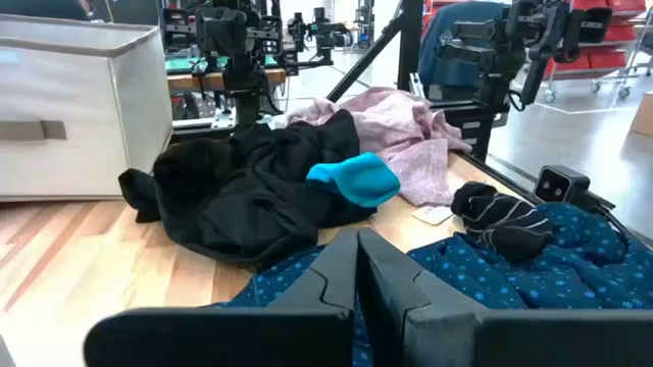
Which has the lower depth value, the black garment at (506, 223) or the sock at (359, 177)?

The black garment.

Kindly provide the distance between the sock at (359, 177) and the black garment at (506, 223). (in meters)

Approximately 0.165 meters.

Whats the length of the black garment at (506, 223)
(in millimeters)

Approximately 114 millimeters.

